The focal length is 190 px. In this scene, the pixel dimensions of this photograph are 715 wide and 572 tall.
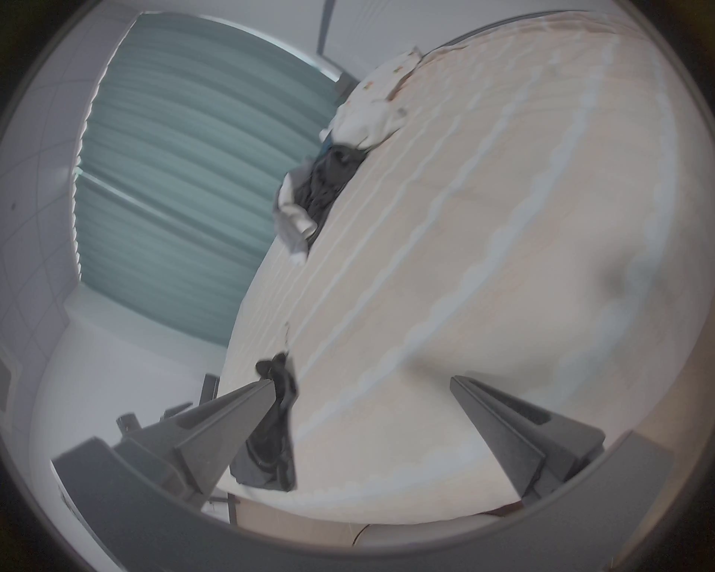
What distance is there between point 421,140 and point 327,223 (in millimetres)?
250

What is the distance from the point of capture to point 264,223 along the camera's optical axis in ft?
5.26

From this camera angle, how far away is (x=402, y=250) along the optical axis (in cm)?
18.4

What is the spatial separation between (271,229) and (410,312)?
1.79m

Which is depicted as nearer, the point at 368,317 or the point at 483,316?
the point at 483,316

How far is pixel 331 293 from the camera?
266mm

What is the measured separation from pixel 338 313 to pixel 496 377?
0.587 feet

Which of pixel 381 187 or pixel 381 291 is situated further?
pixel 381 187

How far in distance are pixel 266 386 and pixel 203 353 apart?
3.02m

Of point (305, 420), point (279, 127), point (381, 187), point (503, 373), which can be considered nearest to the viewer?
point (503, 373)

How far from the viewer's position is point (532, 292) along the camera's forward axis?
8.1 centimetres

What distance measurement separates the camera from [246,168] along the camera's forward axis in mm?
1273

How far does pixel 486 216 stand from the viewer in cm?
12.0

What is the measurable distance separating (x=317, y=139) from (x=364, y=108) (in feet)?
4.17

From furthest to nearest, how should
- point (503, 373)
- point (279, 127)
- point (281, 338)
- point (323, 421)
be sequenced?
point (279, 127)
point (281, 338)
point (323, 421)
point (503, 373)

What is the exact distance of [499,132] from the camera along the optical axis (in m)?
0.13

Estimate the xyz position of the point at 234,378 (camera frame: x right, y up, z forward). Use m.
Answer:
(-0.500, -0.374, 0.660)

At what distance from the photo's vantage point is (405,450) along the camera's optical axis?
100mm

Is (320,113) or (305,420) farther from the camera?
(320,113)

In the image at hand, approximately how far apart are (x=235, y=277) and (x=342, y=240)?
1.99 m

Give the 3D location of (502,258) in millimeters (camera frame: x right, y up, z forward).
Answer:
(90, 17, 102)

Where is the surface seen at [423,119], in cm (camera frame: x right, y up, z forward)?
(11.4, 28.5, 25.7)

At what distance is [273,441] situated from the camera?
211 millimetres
